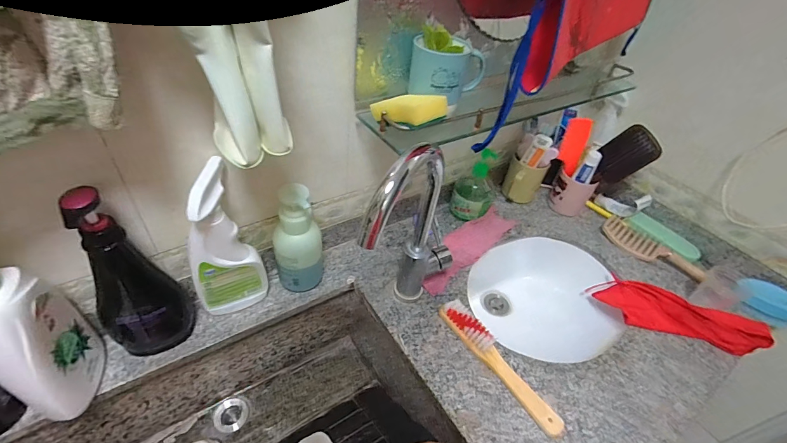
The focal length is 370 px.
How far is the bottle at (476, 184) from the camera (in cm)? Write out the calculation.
Edges: (486, 148), (465, 221)
Actual size across the view: about 16.3 cm
Size in the image = sqrt((486 - 465)^2 + (221 - 148)^2) = 76 px
Depth = focal length * actual size / size in the image = 370 * 16.3 / 76 = 79.4 cm
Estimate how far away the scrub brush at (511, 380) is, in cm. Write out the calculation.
Edges: (446, 304), (563, 434)
Actual size across the view: about 27.0 cm
Size in the image = sqrt((563 - 446)^2 + (434 - 304)^2) = 175 px
Depth = focal length * actual size / size in the image = 370 * 27.0 / 175 = 57.1 cm
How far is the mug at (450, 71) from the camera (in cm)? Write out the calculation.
Edges: (409, 70), (485, 70)
Actual size across the view: about 10.9 cm
Size in the image = 485 - 409 = 76 px
Depth = focal length * actual size / size in the image = 370 * 10.9 / 76 = 53.1 cm
